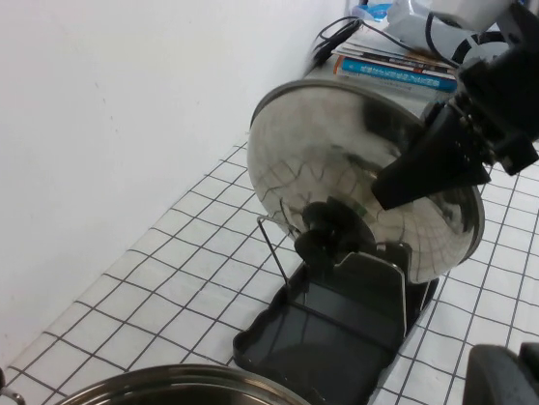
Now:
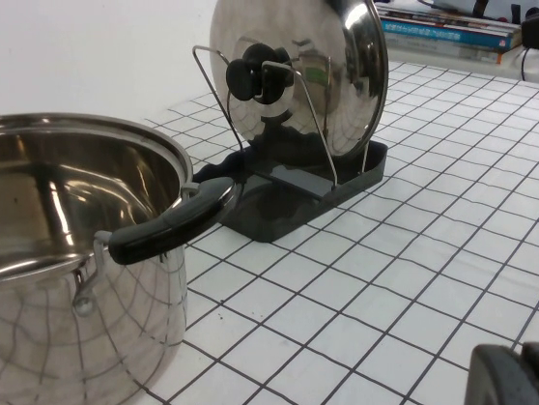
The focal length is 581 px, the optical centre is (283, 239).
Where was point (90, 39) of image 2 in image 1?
[105, 177]
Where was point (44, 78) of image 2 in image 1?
[64, 234]
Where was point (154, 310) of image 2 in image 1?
out of view
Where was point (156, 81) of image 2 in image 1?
[162, 189]
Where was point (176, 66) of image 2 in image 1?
[179, 167]
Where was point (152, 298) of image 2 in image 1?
out of view
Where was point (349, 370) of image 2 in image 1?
out of view
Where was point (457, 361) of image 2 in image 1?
out of view
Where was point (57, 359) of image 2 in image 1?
out of view
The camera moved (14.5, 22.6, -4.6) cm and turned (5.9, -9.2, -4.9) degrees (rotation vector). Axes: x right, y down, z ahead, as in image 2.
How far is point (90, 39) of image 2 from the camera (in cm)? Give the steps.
Match in image 1: (105, 177)
Lens distortion: small
Without the rotation = (105, 177) rotated by (-5.9, 9.2, 4.9) degrees = (207, 228)
Disparity in y = 228 - 39 = 189 px
Pixels from centre = 228 - 239 = -11 px
Depth = (focal length * move down - pixels from centre * move ahead) / disparity = (581 * 22.6 - (-11) * (-4.6)) / 189 = (13130.6 - 50.6) / 189 = 13080 / 189 = 69.2 cm
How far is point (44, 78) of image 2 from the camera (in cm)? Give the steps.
Match in image 1: (64, 234)
Lens distortion: small
Without the rotation = (64, 234) rotated by (-5.9, 9.2, 4.9) degrees = (163, 279)
Disparity in y = 279 - 78 = 201 px
Pixels from centre = 279 - 239 = 40 px
Depth = (focal length * move down - pixels from centre * move ahead) / disparity = (581 * 22.6 - 40 * (-4.6)) / 201 = (13130.6 - (-184)) / 201 = 13314.6 / 201 = 66.2 cm
